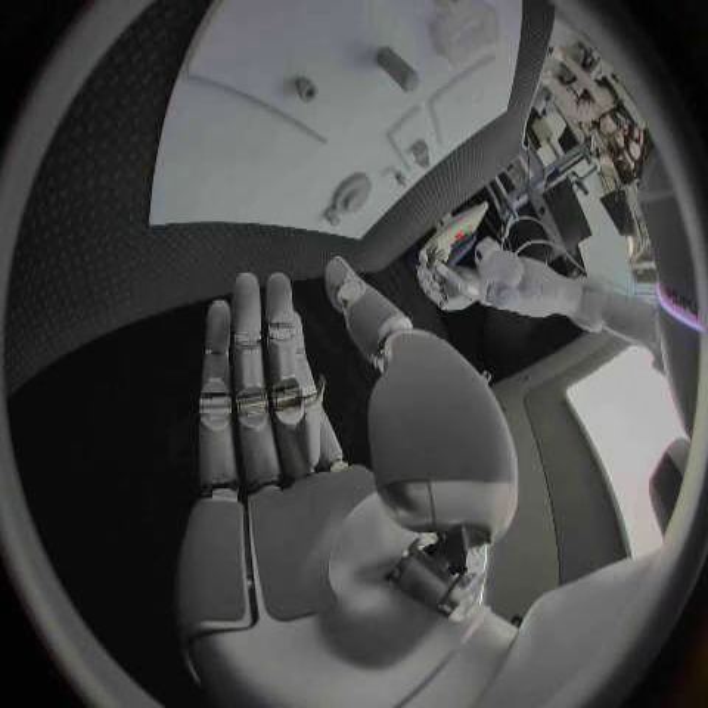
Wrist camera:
If I drew a straight line from the spot at pixel column 325, row 248 to the spot at pixel column 450, row 189, how long would it be? Measure in centimetres. No need to be exact. 37 cm
Distance of the spot at pixel column 354, row 205 from camera < 10 cm? No
From where this photo was taken, how far away is the spot at pixel column 390, row 173? Measure in centimetres. No need to be exact. 25 cm
The spot at pixel column 450, row 189 — depth? Measure in centimetres. No need to be exact. 42 cm
What's the depth of the spot at pixel column 325, row 248 in this frame? Measure in centimetres. No need to be exact. 37 cm
Where along the depth axis is the spot at pixel column 227, row 157, counting from the camera? Measure in centimetres. No need to be exact. 11 cm
Compute the depth difference, the spot at pixel column 263, row 220 minus the spot at pixel column 261, row 198. Measure in centimetres. No need to be exact. 3 cm
